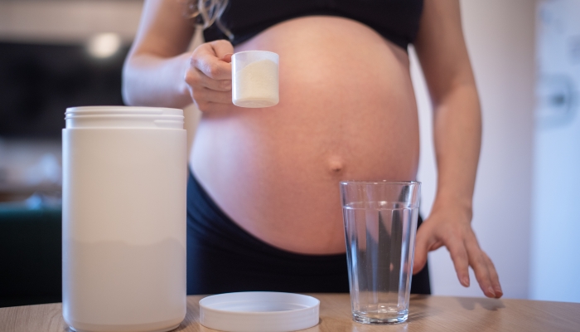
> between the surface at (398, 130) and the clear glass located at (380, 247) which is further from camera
surface at (398, 130)
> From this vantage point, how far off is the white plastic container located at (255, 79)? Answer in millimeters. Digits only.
809
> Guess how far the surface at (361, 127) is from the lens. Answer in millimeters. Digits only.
1124
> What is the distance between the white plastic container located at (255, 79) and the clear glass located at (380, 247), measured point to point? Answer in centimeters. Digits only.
22
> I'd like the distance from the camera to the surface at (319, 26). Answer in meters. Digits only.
1.16
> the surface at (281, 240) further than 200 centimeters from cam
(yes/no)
no
